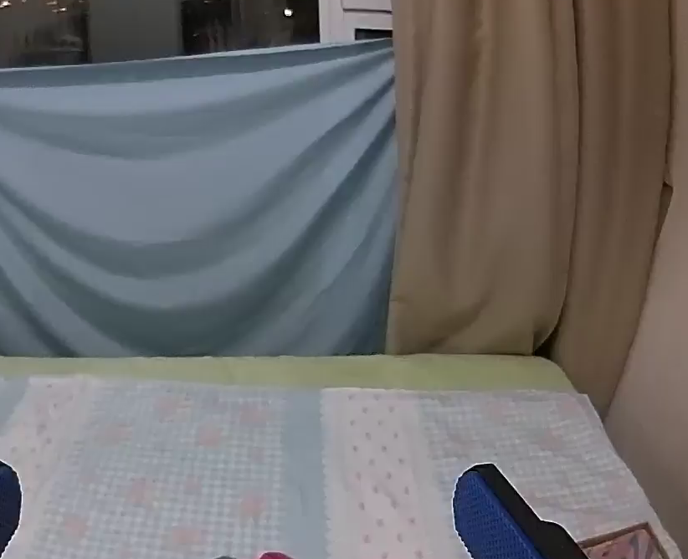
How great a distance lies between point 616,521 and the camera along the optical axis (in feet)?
2.099

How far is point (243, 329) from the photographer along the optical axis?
1234 millimetres

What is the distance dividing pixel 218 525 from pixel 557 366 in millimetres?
810

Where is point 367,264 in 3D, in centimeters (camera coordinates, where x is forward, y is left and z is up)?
(120.5, -5.6, 3.7)

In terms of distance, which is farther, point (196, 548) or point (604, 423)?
point (604, 423)

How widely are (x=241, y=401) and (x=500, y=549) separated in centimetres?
81.2

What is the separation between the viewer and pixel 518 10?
2.585 ft

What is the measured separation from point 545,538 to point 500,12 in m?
0.937

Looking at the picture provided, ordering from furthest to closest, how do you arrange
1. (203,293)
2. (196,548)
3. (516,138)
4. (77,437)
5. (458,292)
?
(203,293) > (458,292) > (516,138) > (77,437) > (196,548)

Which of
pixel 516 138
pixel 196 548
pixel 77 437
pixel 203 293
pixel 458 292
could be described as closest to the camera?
pixel 196 548

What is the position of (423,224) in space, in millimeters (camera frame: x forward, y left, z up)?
(976, -154, 105)

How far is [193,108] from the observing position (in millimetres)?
993

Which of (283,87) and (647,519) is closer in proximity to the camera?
(647,519)

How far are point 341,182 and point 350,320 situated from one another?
340 mm

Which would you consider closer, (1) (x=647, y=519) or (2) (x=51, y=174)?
(1) (x=647, y=519)

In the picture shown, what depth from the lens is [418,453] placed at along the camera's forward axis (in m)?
0.774

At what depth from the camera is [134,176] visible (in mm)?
1033

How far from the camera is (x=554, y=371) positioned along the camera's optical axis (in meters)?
0.984

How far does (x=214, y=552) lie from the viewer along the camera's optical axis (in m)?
0.585

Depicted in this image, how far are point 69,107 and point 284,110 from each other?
459 mm

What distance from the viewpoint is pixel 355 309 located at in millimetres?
1243

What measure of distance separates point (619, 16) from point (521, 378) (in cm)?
72.6

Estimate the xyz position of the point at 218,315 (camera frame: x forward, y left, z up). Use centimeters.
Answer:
(119.6, 29.7, -8.3)
